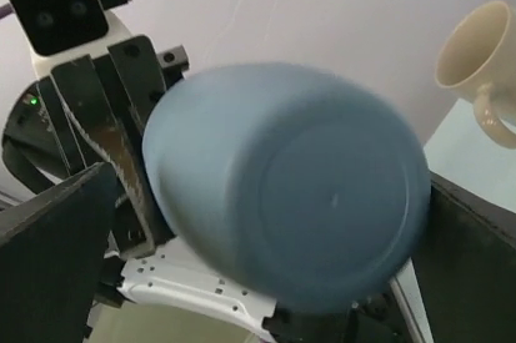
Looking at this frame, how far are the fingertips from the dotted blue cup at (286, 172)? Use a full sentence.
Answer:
The gap between the jaw tips and the dotted blue cup at (286, 172) is about 44 mm.
